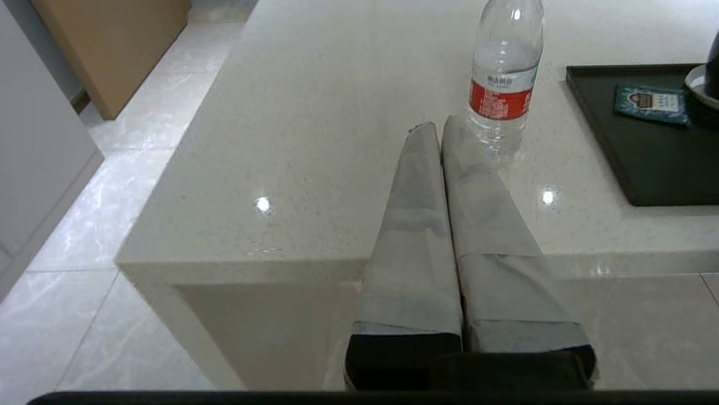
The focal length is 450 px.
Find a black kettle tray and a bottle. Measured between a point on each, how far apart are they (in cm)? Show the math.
Black kettle tray: at (680, 166), depth ≈ 47.5 cm
Bottle: at (509, 30), depth ≈ 39.9 cm
Offset in the image plane ≈ 23.7 cm
Depth offset = 47.5 - 39.9 = 7.6 cm
Straight-line distance = √(offset in the image plane² + depth offset²) = √(23.7² + 7.6²) = 24.9 cm
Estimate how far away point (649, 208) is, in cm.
44.1
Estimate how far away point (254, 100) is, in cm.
59.0
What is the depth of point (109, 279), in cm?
133.8
